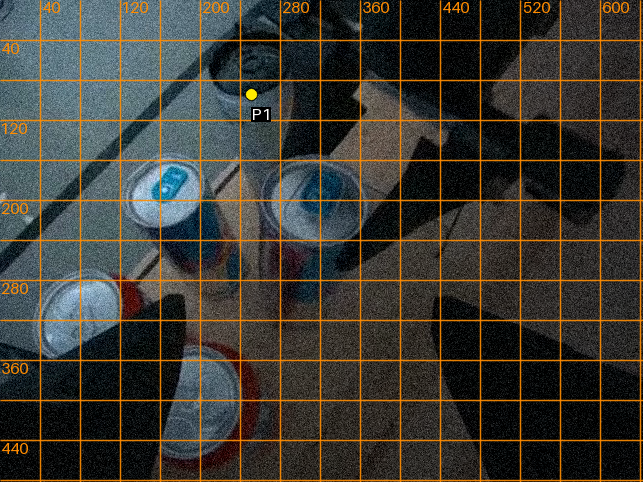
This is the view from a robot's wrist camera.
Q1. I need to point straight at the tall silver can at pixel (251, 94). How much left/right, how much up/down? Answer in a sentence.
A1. The offset is 2.8 cm to the left and 5.2 cm up.

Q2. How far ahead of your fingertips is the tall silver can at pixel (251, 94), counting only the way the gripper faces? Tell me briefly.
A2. Roughly 17.8 cm.

